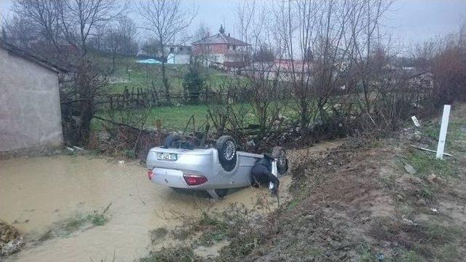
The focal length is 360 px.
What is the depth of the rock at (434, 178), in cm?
658.0
